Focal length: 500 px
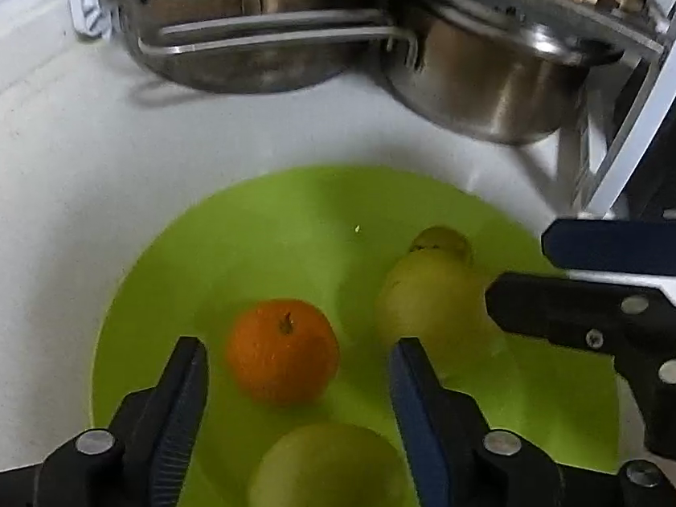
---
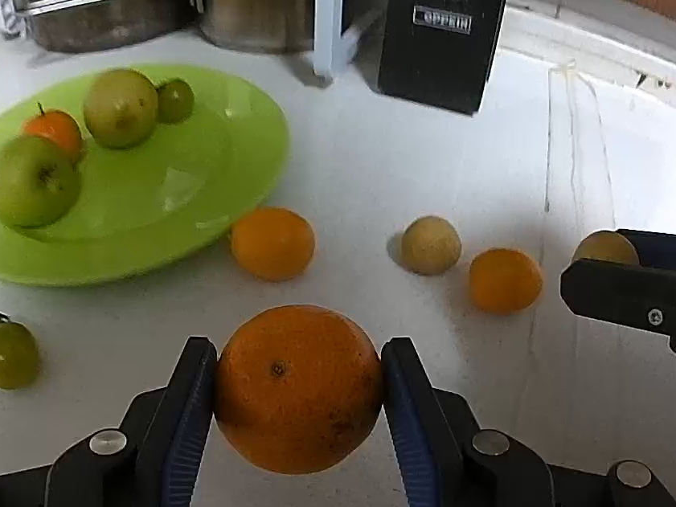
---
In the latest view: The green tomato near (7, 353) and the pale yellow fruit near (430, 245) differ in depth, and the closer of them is the green tomato.
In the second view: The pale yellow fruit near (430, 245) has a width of 1.1 in.
